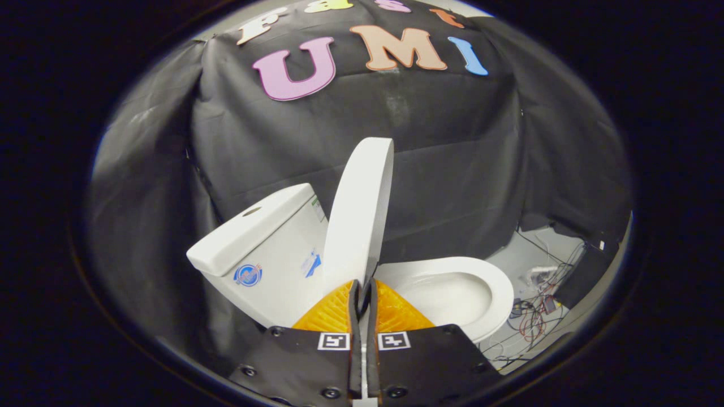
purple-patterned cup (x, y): Not in view.
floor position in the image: (x=521, y=260)
